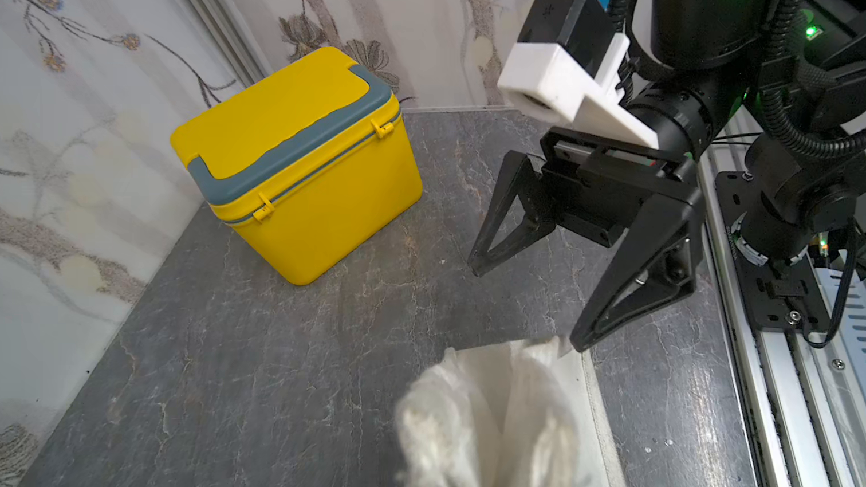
Tell me if the yellow box would slide into a 9.5 centimeters opening without touching the sides. Answer yes or no.
=> No
What depth does the camera see the yellow box at? A rough figure will do.
=> Close to 36 centimeters.
